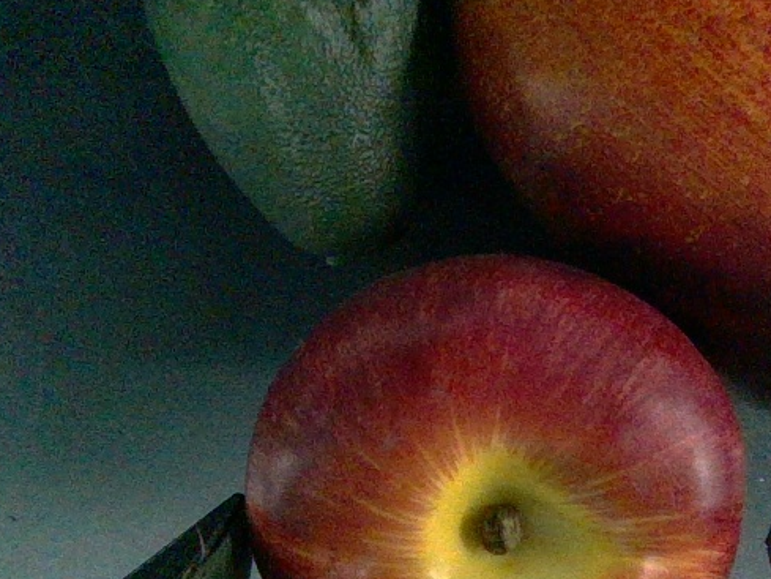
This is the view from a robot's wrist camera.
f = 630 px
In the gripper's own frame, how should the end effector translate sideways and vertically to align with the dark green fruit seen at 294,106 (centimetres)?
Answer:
left: 3.4, up: 5.8
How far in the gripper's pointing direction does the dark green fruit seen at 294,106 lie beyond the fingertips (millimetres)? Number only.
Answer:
30
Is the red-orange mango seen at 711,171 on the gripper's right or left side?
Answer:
right
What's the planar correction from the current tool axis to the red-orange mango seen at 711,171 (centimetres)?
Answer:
right: 2.8, up: 5.1
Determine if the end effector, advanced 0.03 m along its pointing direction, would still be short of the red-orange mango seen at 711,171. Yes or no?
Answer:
no
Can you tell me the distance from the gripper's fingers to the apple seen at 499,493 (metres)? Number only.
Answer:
0.019
